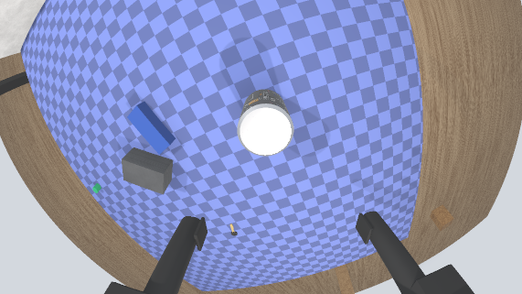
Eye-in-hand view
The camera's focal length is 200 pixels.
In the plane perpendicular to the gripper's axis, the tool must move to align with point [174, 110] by 0.18 m to the left and 0.05 m up.
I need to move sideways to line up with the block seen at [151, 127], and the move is 0.22 m to the left.
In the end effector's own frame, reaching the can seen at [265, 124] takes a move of 0.01 m to the left, 0.03 m up and 0.16 m forward.
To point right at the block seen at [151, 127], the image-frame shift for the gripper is up.
